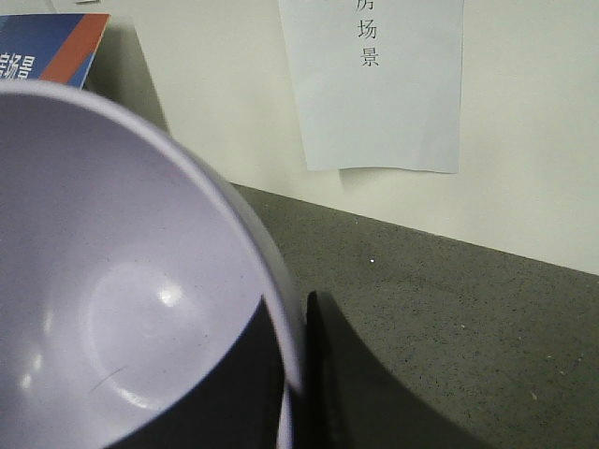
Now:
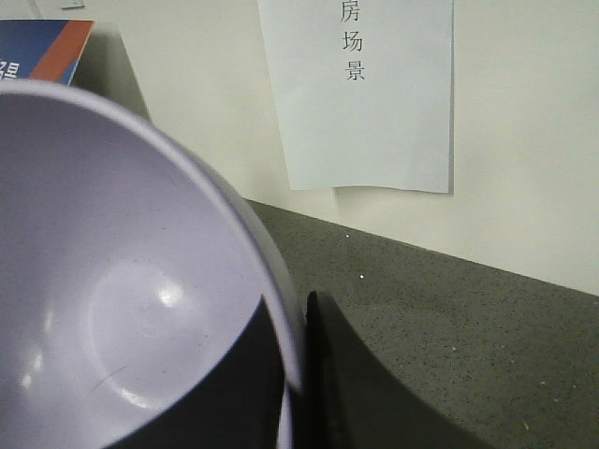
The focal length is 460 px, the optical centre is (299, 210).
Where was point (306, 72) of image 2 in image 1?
[320, 60]
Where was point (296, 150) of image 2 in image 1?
[309, 137]
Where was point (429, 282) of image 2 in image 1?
[437, 265]
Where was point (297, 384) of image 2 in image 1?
on the gripper
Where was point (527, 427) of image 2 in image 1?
[535, 397]
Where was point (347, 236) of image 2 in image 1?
[357, 223]
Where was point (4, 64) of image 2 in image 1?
[18, 57]
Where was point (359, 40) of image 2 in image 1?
[374, 28]
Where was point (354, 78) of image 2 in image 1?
[368, 64]
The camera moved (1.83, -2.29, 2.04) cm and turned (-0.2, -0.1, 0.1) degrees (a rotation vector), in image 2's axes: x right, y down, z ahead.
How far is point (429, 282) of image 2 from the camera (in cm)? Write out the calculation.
Same point in image 1: (437, 265)
Lens distortion: small
Corrected for the turn = (437, 265) rotated by (0.2, 0.1, -0.1) degrees = (438, 263)
Parallax in y = 263 - 282 = -19 px
Pixels from centre = 263 - 210 = 53 px
Depth = (focal length * move down - pixels from centre * move ahead) / parallax = (460 * (-2.29) - 53 * 2.04) / (-19) = (-1053.4 - 108.12) / (-19) = -1161.52 / (-19) = 61.1 cm
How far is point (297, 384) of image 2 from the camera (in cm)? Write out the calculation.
Same point in image 1: it moves with the camera, so can't triangulate
Estimated depth ~ 8.7 cm
